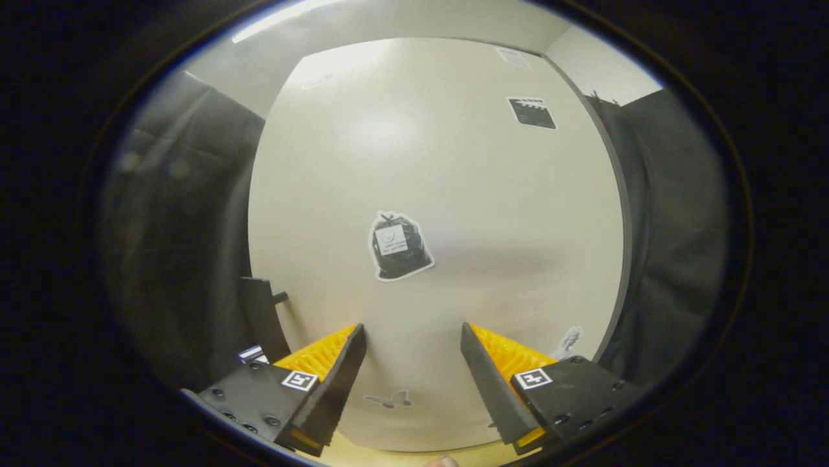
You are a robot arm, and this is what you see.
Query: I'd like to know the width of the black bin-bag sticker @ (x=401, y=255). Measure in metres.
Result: The black bin-bag sticker @ (x=401, y=255): about 0.037 m.
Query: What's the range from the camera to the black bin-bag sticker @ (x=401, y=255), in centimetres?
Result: It's roughly 14.3 cm from the lens.
